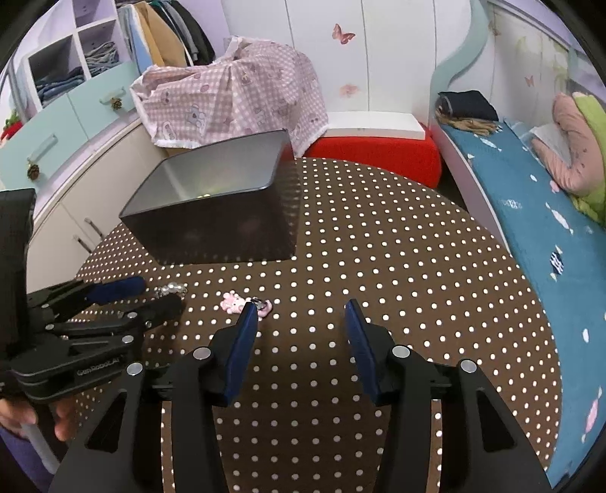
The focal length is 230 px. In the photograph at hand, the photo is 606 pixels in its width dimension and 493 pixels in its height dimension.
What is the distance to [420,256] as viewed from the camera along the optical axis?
0.162m

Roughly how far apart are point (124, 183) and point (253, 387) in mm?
871

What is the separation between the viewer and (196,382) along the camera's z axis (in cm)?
6.0

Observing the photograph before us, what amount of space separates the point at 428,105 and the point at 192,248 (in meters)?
1.489

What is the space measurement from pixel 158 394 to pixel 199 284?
0.422ft

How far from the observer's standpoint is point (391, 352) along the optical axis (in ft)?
0.244

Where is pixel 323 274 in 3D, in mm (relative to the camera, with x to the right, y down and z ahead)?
(18, 16, 168)

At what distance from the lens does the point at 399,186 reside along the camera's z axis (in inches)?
8.48

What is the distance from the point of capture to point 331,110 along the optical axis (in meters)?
1.225

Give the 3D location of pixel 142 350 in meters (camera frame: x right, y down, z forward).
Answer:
(-0.128, 0.080, 0.149)

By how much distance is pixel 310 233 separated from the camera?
0.641ft

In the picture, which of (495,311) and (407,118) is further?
(407,118)

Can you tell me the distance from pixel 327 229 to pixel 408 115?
132.7 centimetres

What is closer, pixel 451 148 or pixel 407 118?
pixel 451 148

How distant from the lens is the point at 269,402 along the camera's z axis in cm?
11.8

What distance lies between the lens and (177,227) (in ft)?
0.522

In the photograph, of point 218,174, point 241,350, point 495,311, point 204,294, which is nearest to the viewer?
point 241,350
